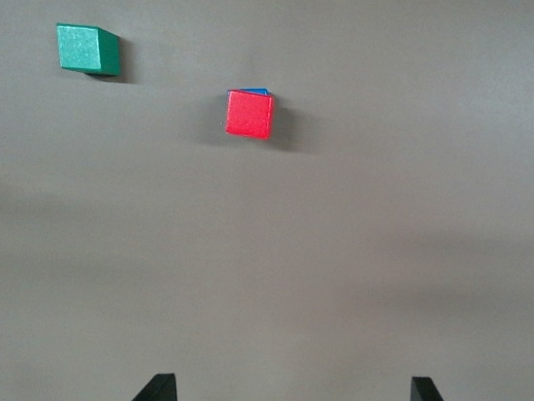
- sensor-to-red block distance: 46.6 centimeters
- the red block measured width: 5.3 centimeters
